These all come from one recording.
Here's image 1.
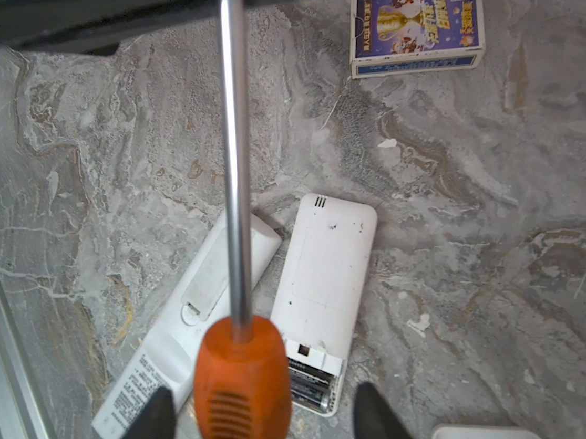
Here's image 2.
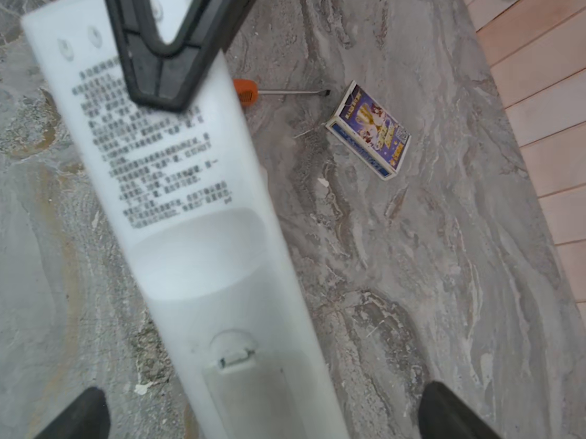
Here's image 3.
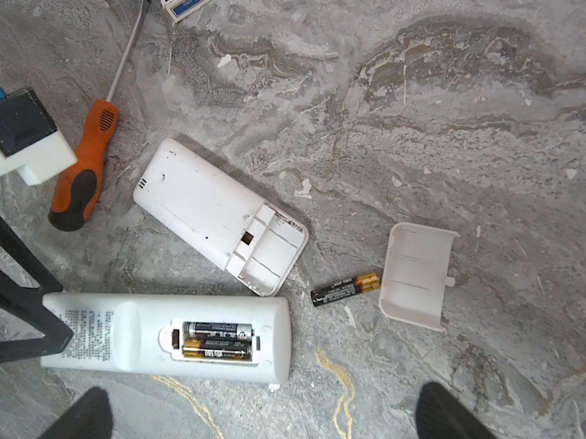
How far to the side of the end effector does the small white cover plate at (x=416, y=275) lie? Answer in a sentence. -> It's 3.8 inches to the right.
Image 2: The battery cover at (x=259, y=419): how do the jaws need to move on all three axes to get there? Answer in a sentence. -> You'd move 0.0 inches to the right, 1.0 inches down and 0.5 inches forward.
